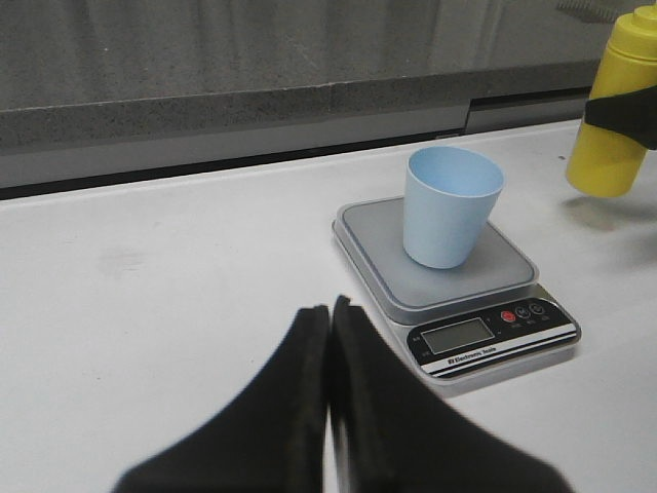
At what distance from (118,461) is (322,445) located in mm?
283

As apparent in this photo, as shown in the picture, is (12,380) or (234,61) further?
(234,61)

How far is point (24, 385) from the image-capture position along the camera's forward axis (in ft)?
1.15

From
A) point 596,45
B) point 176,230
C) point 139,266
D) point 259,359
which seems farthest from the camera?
point 596,45

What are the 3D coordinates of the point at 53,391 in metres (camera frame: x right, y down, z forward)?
(-0.189, 0.115, 0.349)

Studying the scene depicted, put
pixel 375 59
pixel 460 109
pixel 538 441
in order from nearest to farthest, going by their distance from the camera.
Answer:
pixel 538 441
pixel 375 59
pixel 460 109

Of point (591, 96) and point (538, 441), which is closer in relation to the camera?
point (538, 441)

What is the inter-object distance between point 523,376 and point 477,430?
0.35 m

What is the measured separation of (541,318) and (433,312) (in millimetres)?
89

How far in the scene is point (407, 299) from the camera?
395mm

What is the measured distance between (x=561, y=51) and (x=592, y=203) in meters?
0.28

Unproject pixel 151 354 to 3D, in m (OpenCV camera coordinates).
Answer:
(-0.133, 0.098, 0.379)

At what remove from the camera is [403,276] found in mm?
415

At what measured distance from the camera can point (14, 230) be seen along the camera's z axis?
0.48 meters

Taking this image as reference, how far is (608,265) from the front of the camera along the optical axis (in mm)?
498

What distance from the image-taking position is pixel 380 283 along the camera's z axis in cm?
40.9

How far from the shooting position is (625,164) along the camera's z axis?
47.7cm

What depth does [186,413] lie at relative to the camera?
1.122 ft

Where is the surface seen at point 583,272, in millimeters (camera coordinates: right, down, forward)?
(244, 47, 487)

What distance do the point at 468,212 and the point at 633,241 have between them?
270 mm

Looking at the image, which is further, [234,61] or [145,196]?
[234,61]

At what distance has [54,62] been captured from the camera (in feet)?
1.87

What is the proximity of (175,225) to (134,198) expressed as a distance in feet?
0.22
